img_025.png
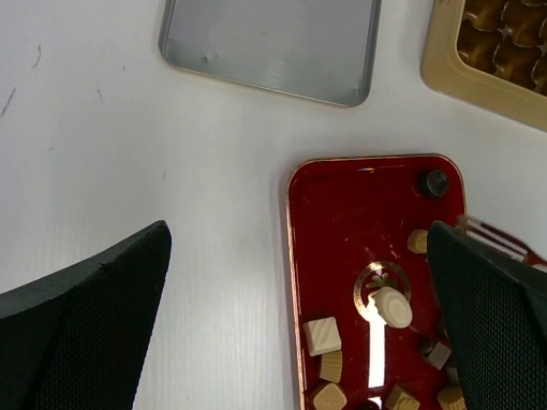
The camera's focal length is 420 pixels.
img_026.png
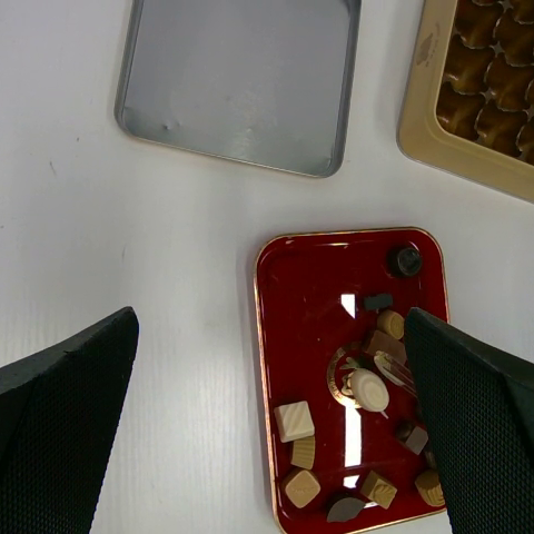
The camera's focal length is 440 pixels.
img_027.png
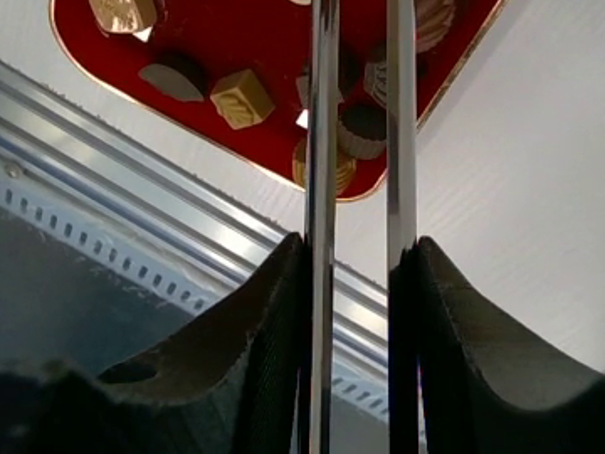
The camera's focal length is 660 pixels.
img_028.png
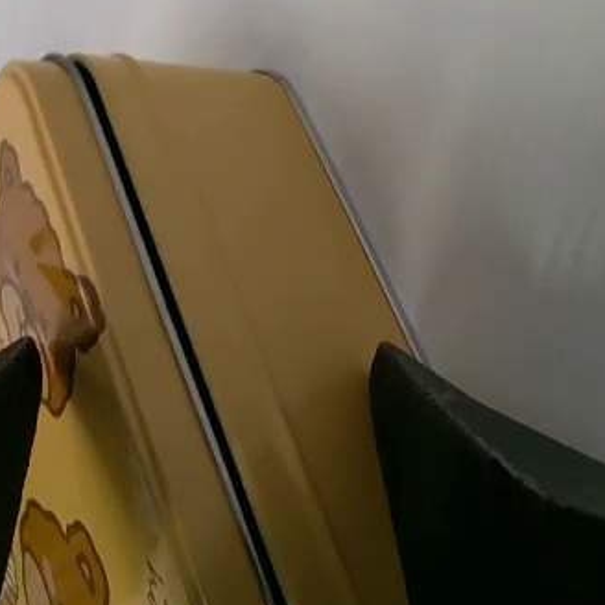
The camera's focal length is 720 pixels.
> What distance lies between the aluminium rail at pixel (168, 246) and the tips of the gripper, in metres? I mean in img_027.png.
0.294 m
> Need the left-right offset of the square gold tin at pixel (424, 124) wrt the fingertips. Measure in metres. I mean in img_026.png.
right 0.122 m
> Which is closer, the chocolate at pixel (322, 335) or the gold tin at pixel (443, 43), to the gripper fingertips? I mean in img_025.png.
the chocolate
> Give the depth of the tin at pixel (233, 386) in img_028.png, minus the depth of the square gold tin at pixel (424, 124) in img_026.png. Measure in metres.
-0.220 m
